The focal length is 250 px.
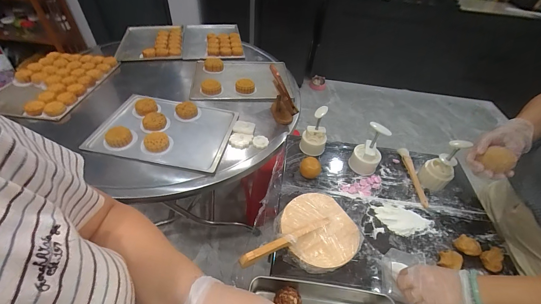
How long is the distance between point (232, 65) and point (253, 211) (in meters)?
0.894

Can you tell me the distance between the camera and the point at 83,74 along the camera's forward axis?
3.693ft

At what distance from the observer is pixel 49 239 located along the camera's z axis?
0.619 ft

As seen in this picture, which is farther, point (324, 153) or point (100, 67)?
point (100, 67)

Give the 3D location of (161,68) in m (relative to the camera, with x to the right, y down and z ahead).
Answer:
(-0.581, -0.444, 1.319)

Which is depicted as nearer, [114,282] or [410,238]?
[114,282]

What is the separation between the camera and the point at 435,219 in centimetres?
67.4

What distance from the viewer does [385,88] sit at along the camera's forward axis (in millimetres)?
2375

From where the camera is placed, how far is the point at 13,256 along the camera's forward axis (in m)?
0.164

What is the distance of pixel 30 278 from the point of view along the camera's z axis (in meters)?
0.165

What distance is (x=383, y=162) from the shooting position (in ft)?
2.622

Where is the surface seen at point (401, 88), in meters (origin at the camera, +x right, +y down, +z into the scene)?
(1.242, -0.602, 2.348)

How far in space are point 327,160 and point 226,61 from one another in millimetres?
801

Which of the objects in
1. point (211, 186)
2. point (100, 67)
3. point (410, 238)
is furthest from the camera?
point (100, 67)

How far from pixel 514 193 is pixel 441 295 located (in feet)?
1.319

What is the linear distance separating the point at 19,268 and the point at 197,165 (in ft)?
2.014

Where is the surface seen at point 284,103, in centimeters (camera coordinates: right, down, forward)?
(5.4, -18.7, 94.7)

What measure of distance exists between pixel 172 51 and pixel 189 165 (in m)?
0.976

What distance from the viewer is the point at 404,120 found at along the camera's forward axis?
2112 millimetres

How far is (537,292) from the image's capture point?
0.380 meters

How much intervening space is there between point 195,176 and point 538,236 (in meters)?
0.884

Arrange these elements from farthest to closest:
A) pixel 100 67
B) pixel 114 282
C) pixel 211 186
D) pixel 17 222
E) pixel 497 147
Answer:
pixel 100 67 → pixel 211 186 → pixel 497 147 → pixel 114 282 → pixel 17 222

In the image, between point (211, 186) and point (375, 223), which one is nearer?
point (375, 223)
